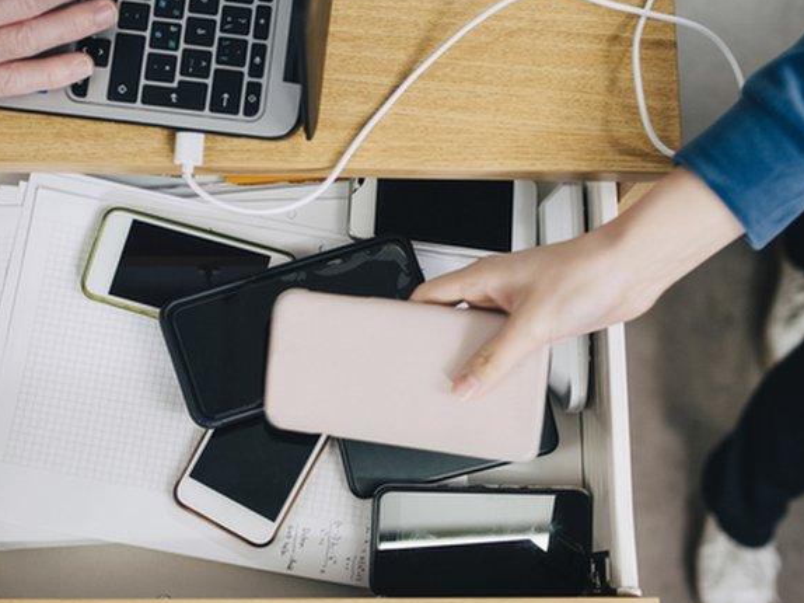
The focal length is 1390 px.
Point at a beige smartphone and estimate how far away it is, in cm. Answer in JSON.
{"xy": [398, 376], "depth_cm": 74.9}
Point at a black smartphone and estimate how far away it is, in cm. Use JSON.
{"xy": [244, 323], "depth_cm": 82.2}
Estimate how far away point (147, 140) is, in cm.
76.1
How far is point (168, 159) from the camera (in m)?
0.760
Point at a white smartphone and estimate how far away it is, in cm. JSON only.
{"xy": [569, 349], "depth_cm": 82.2}
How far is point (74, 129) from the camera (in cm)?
76.0
